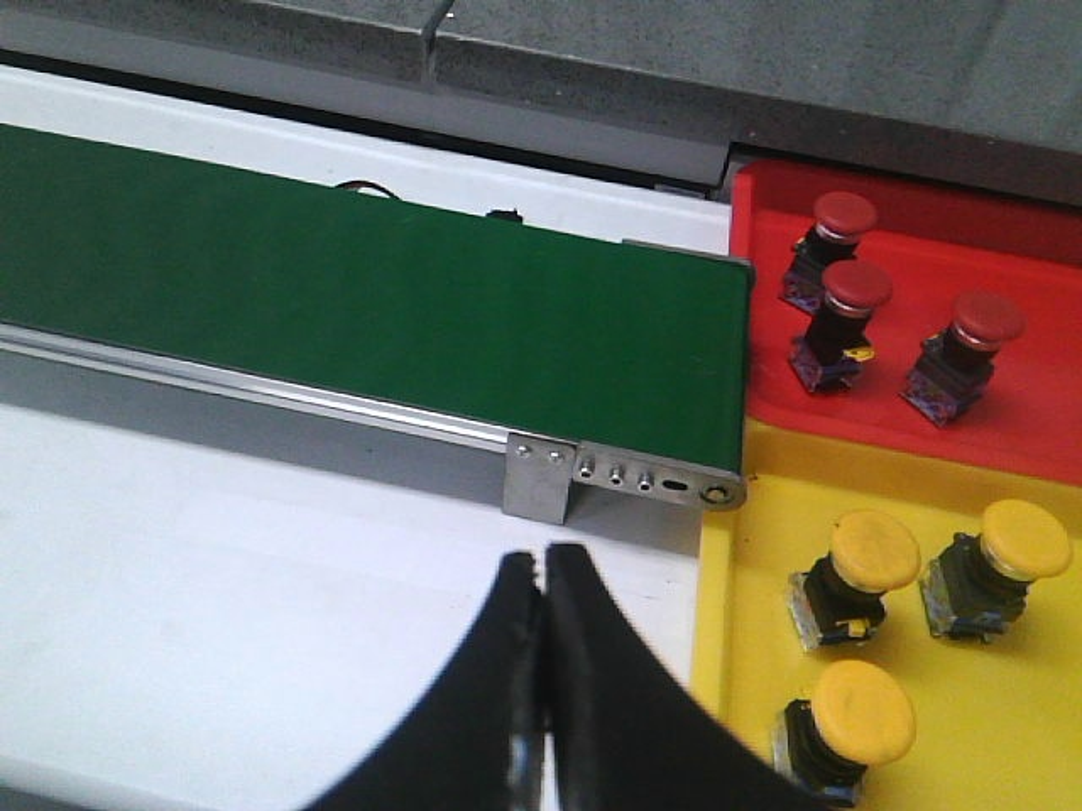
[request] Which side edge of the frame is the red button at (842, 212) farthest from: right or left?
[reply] left
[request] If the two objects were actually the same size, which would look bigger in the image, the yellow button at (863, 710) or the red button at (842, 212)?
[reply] the yellow button
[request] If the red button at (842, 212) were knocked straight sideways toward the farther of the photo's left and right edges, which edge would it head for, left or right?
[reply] left
